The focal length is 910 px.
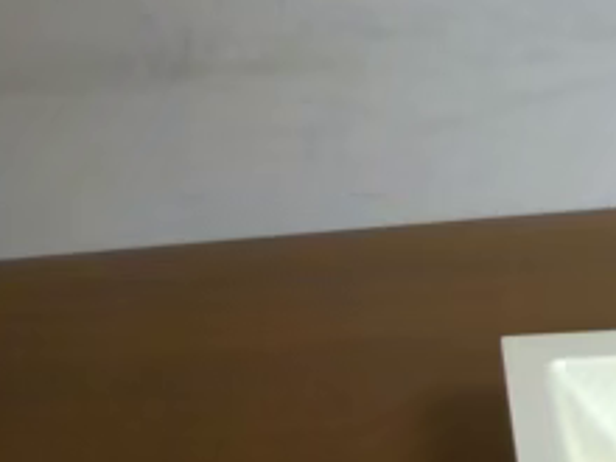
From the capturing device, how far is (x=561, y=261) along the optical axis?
0.54 metres

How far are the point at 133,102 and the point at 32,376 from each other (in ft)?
0.65

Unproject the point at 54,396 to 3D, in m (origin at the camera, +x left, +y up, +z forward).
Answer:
(0.132, -0.087, 0.479)

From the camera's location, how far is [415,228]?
0.61m

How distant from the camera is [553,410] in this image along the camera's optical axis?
32.4cm

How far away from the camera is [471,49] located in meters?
0.58

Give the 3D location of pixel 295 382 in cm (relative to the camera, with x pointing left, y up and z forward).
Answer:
(0.6, -7.7, 45.7)

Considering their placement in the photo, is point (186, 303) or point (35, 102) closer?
point (186, 303)

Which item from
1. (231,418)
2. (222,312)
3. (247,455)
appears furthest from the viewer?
(222,312)

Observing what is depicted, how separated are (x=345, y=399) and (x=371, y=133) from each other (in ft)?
0.72

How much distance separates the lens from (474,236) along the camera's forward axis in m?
0.59

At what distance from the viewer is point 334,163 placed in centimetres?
61.3

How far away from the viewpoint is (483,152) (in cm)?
60.0

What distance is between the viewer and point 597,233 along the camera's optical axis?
1.868ft

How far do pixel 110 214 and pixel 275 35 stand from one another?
16.8 centimetres

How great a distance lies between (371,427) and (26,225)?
338 mm

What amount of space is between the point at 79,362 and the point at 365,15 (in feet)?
0.89

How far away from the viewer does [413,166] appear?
0.61 meters

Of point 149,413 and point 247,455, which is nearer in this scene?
point 247,455

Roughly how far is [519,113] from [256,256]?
0.19 meters

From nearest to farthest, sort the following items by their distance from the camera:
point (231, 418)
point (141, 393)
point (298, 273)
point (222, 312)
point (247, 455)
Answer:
point (247, 455) → point (231, 418) → point (141, 393) → point (222, 312) → point (298, 273)

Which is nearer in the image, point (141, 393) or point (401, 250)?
point (141, 393)

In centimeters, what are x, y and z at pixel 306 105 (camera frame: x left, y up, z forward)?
(0.0, 7.9, 60.0)
